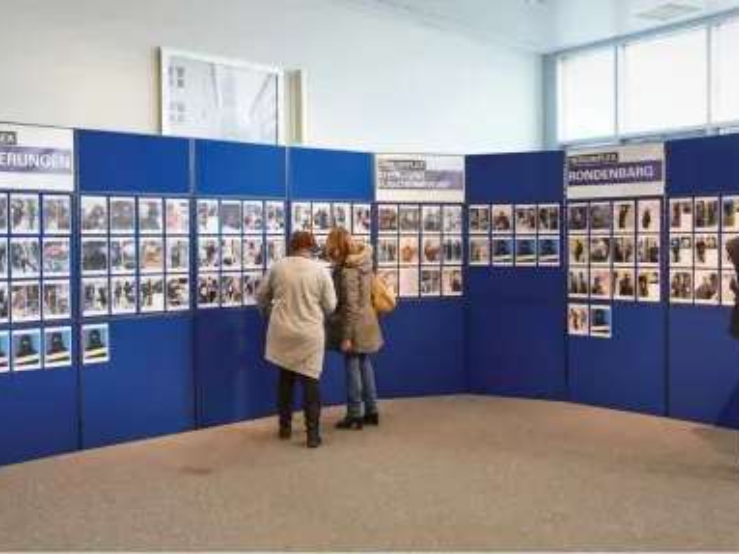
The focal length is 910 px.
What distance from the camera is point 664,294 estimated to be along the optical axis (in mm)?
6775

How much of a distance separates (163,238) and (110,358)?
891 mm

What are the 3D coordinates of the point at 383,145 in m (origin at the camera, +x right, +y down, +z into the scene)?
(0.14, -1.36, 9.44)

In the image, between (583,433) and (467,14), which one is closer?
(583,433)

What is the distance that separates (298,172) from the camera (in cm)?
699

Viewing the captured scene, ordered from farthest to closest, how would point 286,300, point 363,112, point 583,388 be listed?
point 363,112 → point 583,388 → point 286,300

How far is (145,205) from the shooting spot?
6110 mm

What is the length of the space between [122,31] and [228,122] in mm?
1200

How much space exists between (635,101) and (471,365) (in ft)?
14.3

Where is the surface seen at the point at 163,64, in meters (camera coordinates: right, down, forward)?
(-1.74, -1.78, 7.59)

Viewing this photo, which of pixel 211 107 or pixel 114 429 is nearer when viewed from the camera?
pixel 114 429

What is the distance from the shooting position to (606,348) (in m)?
7.17

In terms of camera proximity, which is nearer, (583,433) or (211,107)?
(583,433)

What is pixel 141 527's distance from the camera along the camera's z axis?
4.23m

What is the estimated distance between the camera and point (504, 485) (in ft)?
16.3

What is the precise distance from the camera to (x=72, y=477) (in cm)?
516

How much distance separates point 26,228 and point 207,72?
2.91 meters

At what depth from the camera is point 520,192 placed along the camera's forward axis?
756 cm

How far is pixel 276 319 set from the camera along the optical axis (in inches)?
236

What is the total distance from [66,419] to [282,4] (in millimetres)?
4514

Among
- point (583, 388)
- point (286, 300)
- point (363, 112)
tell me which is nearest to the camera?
point (286, 300)

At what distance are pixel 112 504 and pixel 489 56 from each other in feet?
24.8

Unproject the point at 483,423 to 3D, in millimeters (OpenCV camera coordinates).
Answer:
(828, 1069, 6642)
